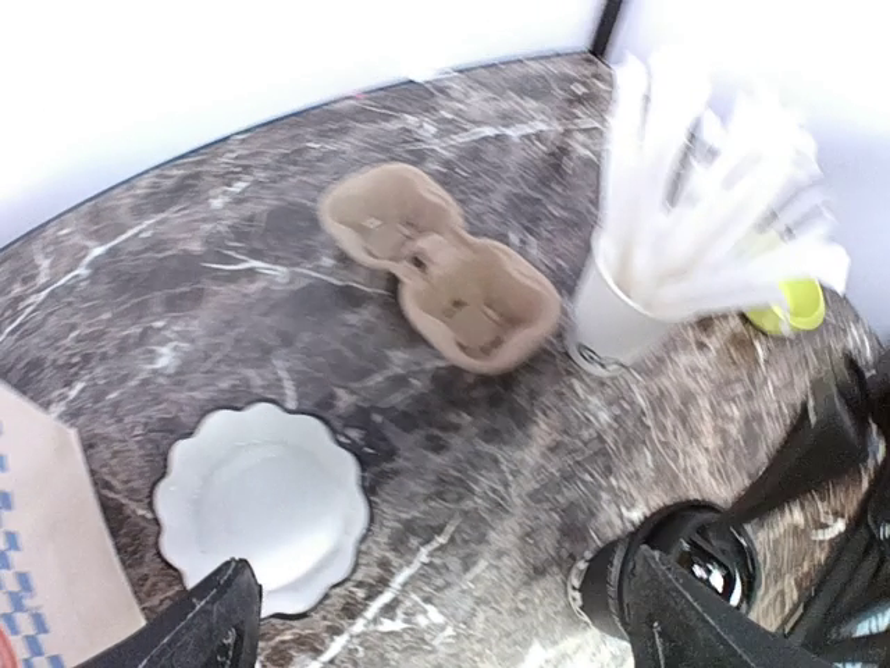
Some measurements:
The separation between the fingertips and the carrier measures 287 millimetres.
